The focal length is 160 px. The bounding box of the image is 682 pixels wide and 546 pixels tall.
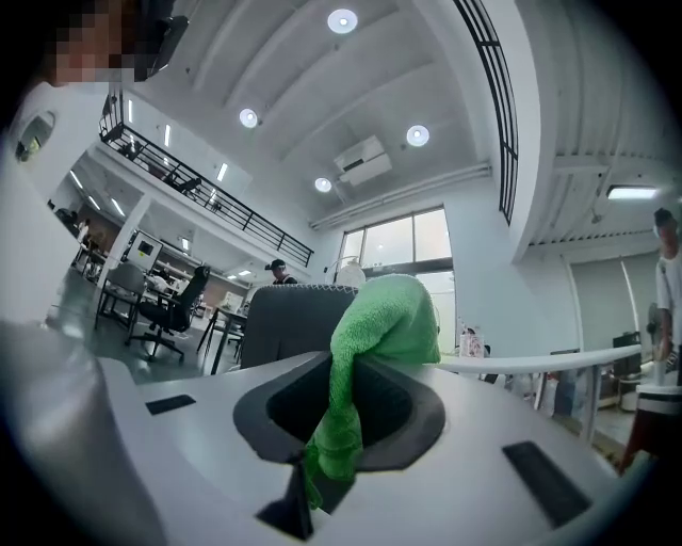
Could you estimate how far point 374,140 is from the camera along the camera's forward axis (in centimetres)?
346.7

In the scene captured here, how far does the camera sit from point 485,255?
266.1 cm

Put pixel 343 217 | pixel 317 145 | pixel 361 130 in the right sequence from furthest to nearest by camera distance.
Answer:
1. pixel 343 217
2. pixel 317 145
3. pixel 361 130

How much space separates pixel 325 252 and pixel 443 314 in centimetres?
431.8

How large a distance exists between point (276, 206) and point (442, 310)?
6084 millimetres

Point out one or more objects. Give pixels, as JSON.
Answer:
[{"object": "cloth", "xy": [368, 352]}]

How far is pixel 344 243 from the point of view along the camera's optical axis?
6.065 meters

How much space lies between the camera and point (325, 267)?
5.558m

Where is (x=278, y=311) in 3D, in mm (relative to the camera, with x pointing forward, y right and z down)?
(265, -107, 70)

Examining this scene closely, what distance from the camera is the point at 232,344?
301.7 cm

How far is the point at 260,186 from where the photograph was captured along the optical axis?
5023 mm

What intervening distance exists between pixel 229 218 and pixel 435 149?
242.65 inches

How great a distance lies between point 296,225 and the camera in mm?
6046

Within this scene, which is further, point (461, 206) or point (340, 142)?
point (340, 142)

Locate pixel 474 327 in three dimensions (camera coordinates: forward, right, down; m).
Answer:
(2.333, 2.432, 1.024)

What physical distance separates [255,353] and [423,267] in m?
4.125

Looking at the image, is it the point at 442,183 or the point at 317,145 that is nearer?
the point at 442,183

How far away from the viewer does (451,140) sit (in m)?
2.872
